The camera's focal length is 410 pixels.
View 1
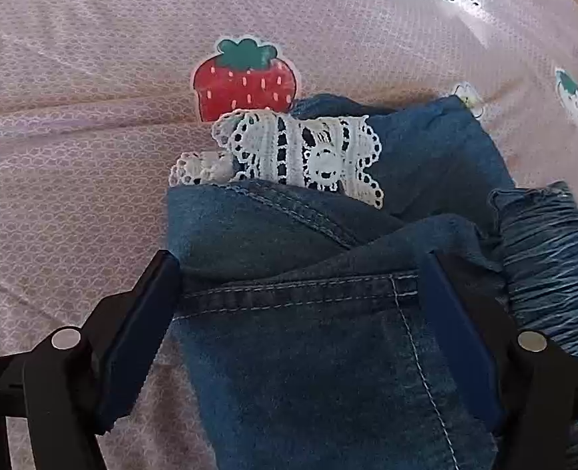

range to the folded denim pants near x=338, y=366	11 cm.
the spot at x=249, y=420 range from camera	11 cm.
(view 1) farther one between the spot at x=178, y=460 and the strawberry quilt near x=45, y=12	The strawberry quilt near x=45, y=12.
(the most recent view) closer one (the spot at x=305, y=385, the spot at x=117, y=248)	The spot at x=305, y=385.
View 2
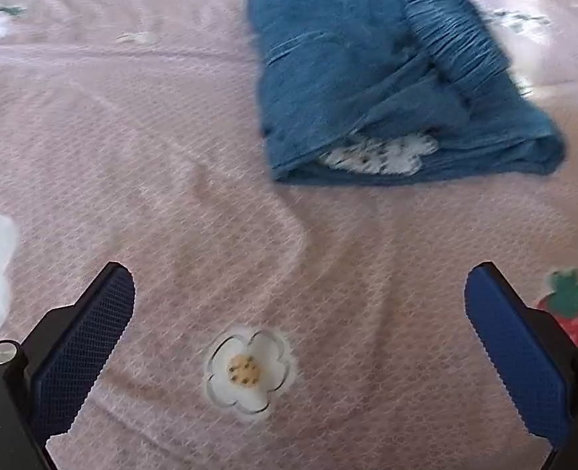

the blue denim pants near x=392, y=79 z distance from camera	16 cm.
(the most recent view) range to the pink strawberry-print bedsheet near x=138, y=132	20 cm.
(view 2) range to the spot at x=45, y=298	15 cm.
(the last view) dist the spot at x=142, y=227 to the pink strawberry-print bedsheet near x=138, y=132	6 cm.
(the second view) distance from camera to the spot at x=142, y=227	17 cm.
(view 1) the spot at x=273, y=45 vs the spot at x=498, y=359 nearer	The spot at x=498, y=359.
